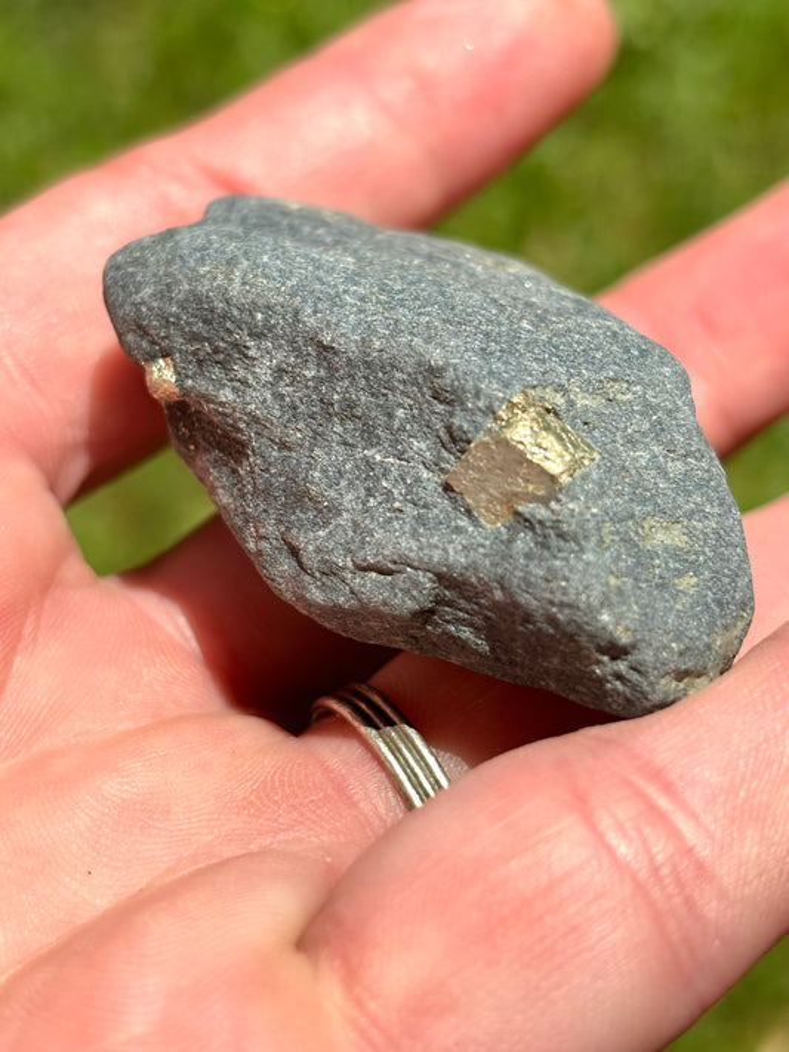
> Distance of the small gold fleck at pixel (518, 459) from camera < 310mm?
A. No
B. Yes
B
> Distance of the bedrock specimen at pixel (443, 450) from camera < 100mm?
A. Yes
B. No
B
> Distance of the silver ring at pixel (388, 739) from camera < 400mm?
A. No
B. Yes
B
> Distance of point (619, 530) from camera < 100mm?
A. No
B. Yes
A
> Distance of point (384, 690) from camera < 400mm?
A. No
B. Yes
B
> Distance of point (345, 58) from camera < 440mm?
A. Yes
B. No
A
